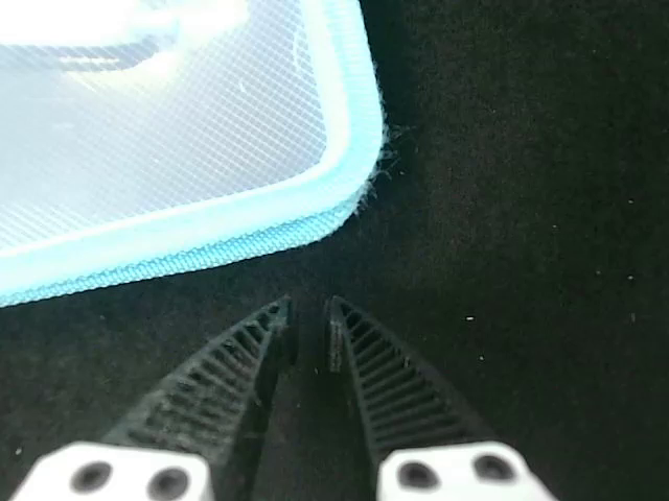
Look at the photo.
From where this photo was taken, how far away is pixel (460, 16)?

About 15.9 centimetres.

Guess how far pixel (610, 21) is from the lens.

Pixel (610, 21) sits about 15.9 centimetres away.

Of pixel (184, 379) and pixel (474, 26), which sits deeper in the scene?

Pixel (474, 26) is the farther one.

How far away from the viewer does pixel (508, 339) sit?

15.4 centimetres, roughly.

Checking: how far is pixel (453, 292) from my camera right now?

Its depth is about 15.5 centimetres.

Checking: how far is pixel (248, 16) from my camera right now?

Maybe 15.5 centimetres.

